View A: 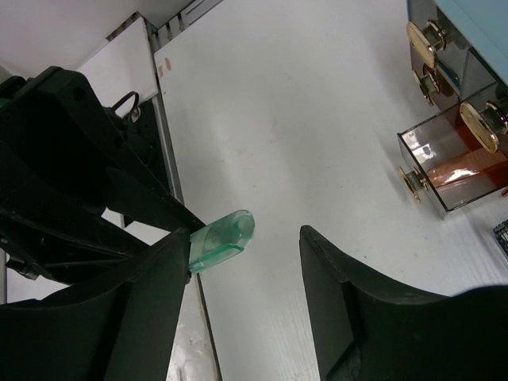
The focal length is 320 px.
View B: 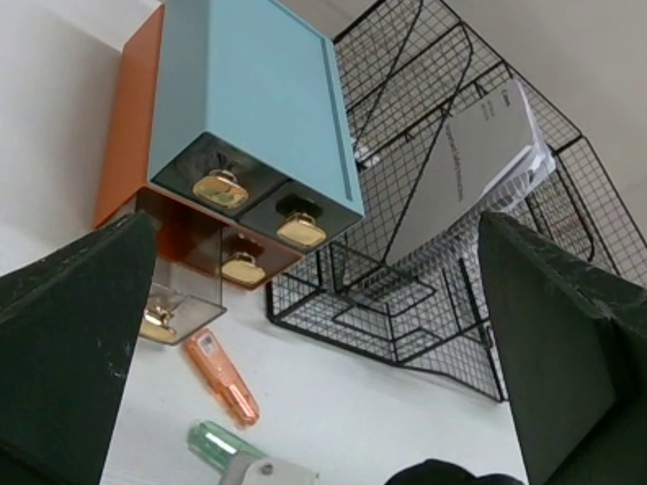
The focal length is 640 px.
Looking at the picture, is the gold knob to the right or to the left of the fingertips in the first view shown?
right
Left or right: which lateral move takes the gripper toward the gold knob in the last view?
left
